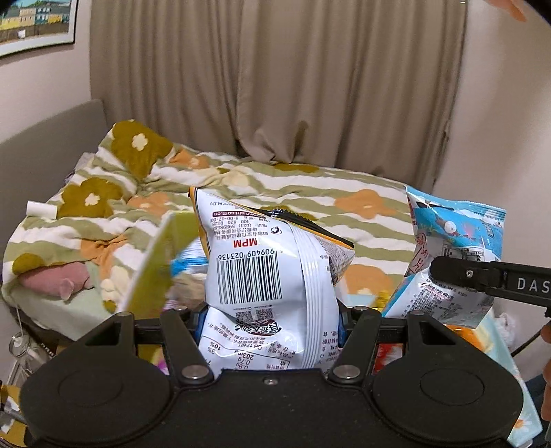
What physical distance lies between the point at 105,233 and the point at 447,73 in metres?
1.843

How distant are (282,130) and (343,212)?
0.599 meters

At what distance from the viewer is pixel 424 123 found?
3.985 ft

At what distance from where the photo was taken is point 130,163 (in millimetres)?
999

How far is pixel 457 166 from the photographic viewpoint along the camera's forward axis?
44.63 inches

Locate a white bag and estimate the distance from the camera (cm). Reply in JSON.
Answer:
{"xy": [261, 275], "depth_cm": 11.3}

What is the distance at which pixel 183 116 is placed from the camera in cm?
131.9

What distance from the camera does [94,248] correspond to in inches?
26.31

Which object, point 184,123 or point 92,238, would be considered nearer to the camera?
point 92,238

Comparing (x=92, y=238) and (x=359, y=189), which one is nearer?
(x=92, y=238)

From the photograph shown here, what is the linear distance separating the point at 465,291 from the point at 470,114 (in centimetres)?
144.1

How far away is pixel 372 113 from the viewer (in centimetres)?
125.0

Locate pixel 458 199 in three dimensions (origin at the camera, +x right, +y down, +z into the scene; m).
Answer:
(1.046, -0.222, 1.143)

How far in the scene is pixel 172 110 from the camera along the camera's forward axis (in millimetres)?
1288

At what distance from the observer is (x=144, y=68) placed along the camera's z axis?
3.578 feet

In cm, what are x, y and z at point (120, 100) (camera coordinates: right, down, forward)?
(-90.7, -83.8, 118.3)

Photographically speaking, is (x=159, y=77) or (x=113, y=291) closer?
(x=113, y=291)

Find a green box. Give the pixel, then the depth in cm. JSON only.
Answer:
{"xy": [151, 269], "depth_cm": 31.8}

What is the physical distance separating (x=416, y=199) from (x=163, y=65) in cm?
148.3
